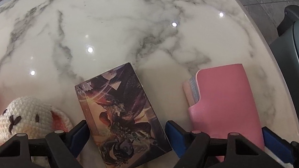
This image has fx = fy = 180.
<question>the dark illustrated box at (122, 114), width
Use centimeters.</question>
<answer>Edge to edge, the dark illustrated box at (122, 114) spans 5.3 centimeters.</answer>
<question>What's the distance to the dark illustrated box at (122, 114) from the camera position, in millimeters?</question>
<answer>The z-distance from the camera to the dark illustrated box at (122, 114) is 138 millimeters.</answer>
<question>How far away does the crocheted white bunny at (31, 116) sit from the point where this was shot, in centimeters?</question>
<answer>The estimated depth of the crocheted white bunny at (31, 116) from the camera is 13.0 centimeters.</answer>
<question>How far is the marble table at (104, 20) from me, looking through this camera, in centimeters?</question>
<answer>The z-distance from the camera to the marble table at (104, 20) is 20.5 centimeters.</answer>
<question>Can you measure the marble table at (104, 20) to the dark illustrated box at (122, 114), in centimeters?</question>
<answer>Going straight from the marble table at (104, 20) to the dark illustrated box at (122, 114) covers 12.4 centimeters.</answer>
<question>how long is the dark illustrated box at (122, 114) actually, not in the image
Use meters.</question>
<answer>Physically, the dark illustrated box at (122, 114) is about 0.082 meters in length.</answer>
